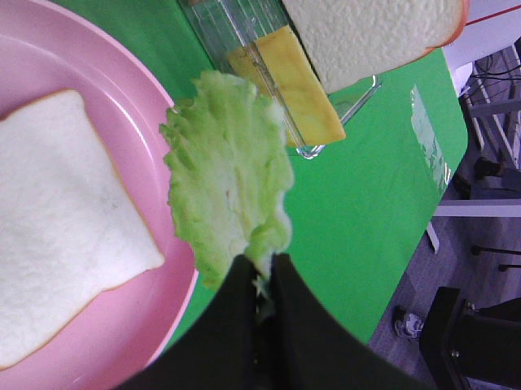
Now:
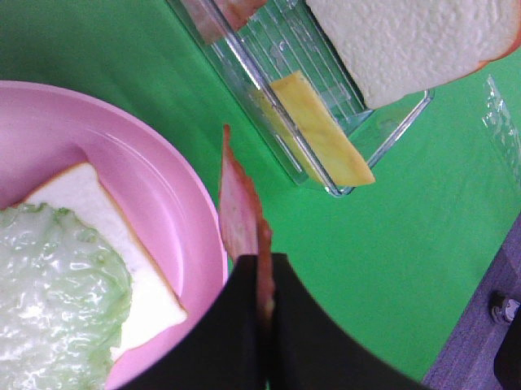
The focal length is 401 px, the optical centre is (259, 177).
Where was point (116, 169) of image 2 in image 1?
[97, 105]
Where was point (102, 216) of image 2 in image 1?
[85, 146]
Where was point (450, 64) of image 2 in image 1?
[401, 50]
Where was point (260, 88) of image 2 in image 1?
[244, 45]
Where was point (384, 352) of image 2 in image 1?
hidden
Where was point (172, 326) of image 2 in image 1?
[149, 269]
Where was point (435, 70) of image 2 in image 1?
[387, 55]
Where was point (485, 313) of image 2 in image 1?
[389, 326]
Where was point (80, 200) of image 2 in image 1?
[64, 125]
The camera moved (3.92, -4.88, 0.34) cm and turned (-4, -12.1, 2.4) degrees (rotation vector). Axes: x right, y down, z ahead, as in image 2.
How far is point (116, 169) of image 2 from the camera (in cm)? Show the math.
Match in image 1: (97, 105)
Lens distortion: small
Without the rotation = (97, 105) rotated by (4, 12.1, -2.4) degrees = (184, 86)
Parallax in y = 86 − 169 = -83 px
Pixels from centre = 86 − 177 = -91 px
Depth = (focal length × move down − pixels from centre × move ahead) ÷ parallax = (401 × (-4.88) − (-91) × 0.34) ÷ (-83) = (-1956.88 − (-30.94)) ÷ (-83) = -1925.94 ÷ (-83) = 23.2 cm
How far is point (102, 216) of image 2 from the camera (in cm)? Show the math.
Match in image 1: (85, 146)
Lens distortion: small
Without the rotation = (85, 146) rotated by (4, 12.1, -2.4) degrees = (176, 126)
Parallax in y = 126 − 216 = -90 px
Pixels from centre = 126 − 177 = -51 px
Depth = (focal length × move down − pixels from centre × move ahead) ÷ parallax = (401 × (-4.88) − (-51) × 0.34) ÷ (-90) = (-1956.88 − (-17.34)) ÷ (-90) = -1939.54 ÷ (-90) = 21.6 cm
